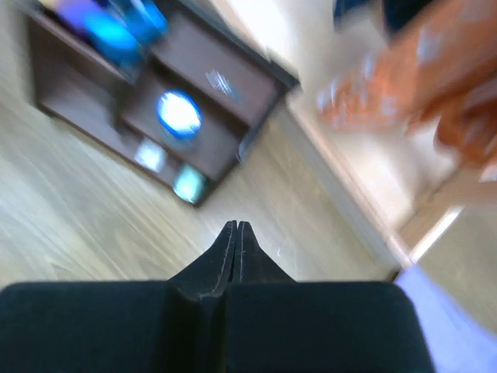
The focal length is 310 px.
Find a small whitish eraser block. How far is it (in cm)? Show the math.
Location: (151, 155)
Endpoints: (138, 149), (164, 162)
Size in pixels = √((164 - 138)² + (162 - 149)²) = 29 px
True size ≈ 2.6 cm
Depth = focal length × true size / size in pixels = 310 × 2.6 / 29 = 27.8 cm
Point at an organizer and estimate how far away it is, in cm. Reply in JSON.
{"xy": [199, 58], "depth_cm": 23.2}
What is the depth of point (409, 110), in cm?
28.6
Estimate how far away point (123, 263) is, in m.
0.33
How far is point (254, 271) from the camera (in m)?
0.09
